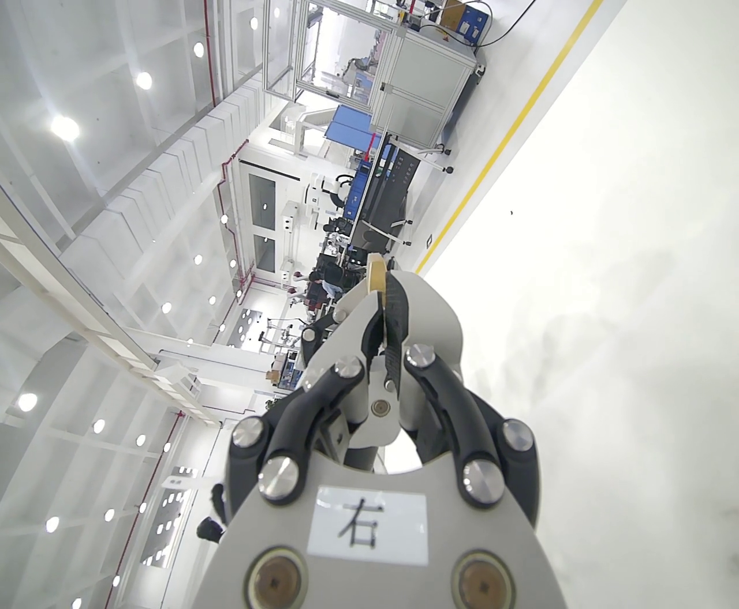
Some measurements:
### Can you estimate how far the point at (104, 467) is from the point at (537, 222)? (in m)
Approx. 6.24 m.

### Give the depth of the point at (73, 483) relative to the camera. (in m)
Approx. 3.38 m.

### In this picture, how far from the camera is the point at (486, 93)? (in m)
Approx. 2.09 m.

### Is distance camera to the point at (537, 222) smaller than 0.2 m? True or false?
False.

